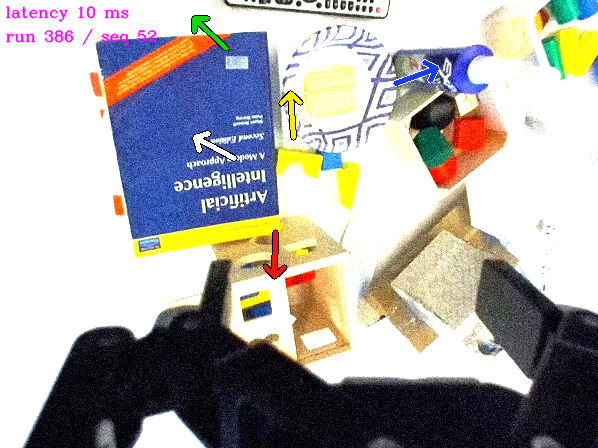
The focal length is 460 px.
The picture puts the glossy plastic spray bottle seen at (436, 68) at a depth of 20.9 inches.
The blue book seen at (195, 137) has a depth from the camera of 20.3 inches.
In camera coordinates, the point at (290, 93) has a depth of 21.6 inches.
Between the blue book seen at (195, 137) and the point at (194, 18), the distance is 4.9 inches.
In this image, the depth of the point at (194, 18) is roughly 18.7 inches.
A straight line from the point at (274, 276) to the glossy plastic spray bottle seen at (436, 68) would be 11.7 inches long.
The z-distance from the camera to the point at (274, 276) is 19.5 inches.
